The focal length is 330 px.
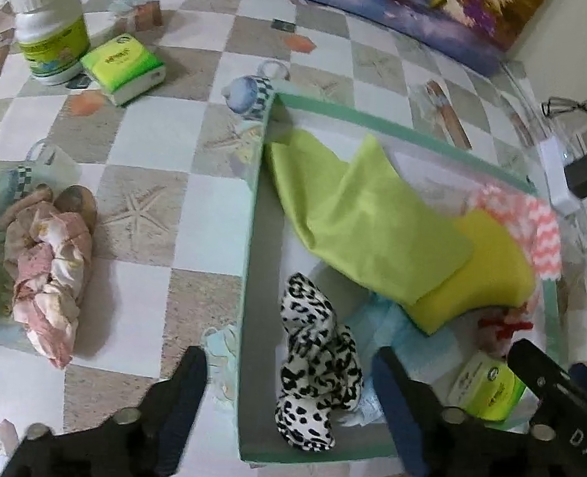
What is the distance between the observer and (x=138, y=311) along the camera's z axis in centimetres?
17.2

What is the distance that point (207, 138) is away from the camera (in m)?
0.222

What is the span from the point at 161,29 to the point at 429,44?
0.338 metres

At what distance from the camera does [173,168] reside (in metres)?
0.207

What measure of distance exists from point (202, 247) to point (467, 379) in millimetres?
206

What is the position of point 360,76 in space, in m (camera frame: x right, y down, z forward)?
(0.066, -0.160, 0.287)

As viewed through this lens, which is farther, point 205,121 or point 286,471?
point 205,121

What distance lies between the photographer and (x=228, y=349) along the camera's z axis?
0.180m

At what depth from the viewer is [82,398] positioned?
0.144 metres

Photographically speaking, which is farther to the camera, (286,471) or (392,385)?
(286,471)

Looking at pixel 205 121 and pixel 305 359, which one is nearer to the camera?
pixel 305 359

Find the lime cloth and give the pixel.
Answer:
(363,212)

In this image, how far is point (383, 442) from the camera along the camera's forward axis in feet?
0.587

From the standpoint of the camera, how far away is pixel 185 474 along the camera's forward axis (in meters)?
0.144

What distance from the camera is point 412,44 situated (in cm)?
34.8

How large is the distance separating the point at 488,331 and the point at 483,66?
1.276 feet

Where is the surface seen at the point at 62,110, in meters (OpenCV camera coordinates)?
(-0.183, -0.108, 0.197)

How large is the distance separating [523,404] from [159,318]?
1.061 ft

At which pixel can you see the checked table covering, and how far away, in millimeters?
[162, 159], 207 millimeters
